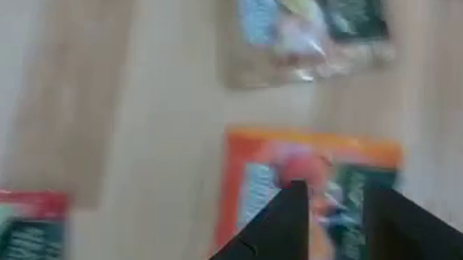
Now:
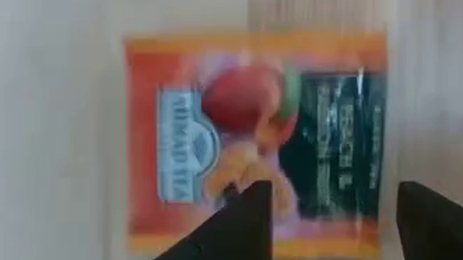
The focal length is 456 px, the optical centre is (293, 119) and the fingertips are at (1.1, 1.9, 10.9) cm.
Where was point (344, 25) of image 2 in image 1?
[374, 136]
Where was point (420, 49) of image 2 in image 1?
[422, 158]
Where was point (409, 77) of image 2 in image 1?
[413, 178]
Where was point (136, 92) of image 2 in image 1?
[230, 163]
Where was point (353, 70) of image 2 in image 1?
[376, 165]
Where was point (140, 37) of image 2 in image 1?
[238, 126]
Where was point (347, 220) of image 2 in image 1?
out of view
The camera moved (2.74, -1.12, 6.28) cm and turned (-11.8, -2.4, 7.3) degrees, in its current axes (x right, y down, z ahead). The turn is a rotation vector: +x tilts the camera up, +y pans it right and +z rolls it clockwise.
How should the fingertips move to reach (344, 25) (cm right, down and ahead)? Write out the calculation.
Match in image 1: (374, 136)
Lens distortion: small
With the camera's turn undone = (374, 136) rotated by (11.8, 2.4, -7.3) degrees = (391, 29)
Disparity in x = 391 − 344 = 47 px
Pixels from centre = 391 − 293 = 98 px
Depth = (focal length × move right − pixels from centre × move ahead) / disparity = (456 × 2.74 − 98 × 6.28) / 47 = (1249.44 − 615.44) / 47 = 634 / 47 = 13.5 cm
Right of the camera = (x − centre x) × depth / focal length = (344 − 293) × 13.5 / 456 = 1.5 cm
Down from the camera = (y − centre y) × depth / focal length = (25 − 119) × 13.5 / 456 = -2.8 cm
Offset = (right, down, depth) − fingertips = (1.5, -2.8, 13.5) − (1.1, 1.9, 10.9) = (0.4, -4.7, 2.6) cm
If I closed now, would that point be between the fingertips? no
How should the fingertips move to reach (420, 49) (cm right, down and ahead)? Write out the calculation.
Match in image 1: (422, 158)
Lens distortion: small, but there's too little parallax to triangulate reliably
Depth by eye ≈ 13.2 cm
Right of the camera = (x − centre x) × depth / focal length = (420 − 293) × 13.2 / 456 = 3.7 cm
Down from the camera = (y − centre y) × depth / focal length = (49 − 119) × 13.2 / 456 = -2.0 cm
Offset = (right, down, depth) − fingertips = (3.7, -2.0, 13.2) − (1.1, 1.9, 10.9) = (2.6, -3.9, 2.3) cm
If I closed now, would that point be between the fingertips? no
